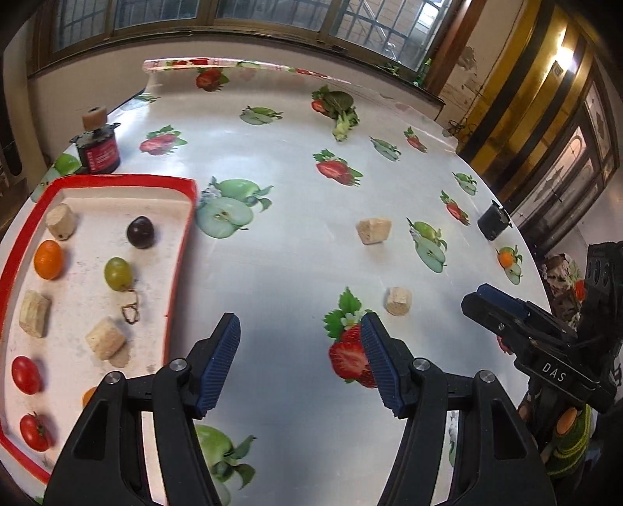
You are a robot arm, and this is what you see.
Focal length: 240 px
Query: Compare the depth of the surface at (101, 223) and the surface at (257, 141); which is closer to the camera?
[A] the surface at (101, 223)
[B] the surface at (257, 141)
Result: [A] the surface at (101, 223)
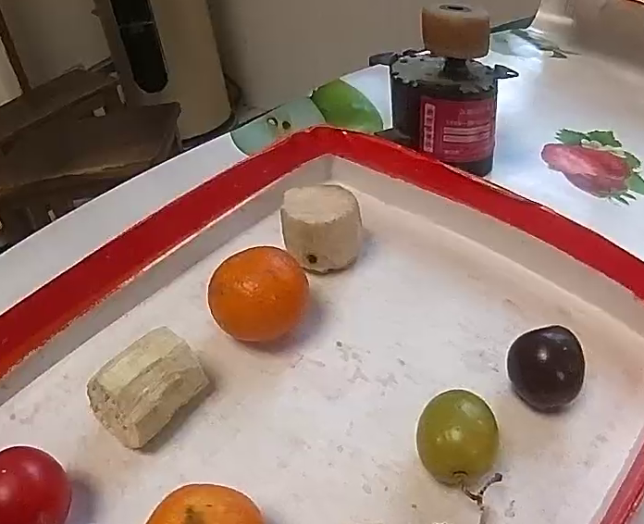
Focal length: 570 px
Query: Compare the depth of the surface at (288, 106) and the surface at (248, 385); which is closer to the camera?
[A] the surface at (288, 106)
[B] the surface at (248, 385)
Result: [B] the surface at (248, 385)
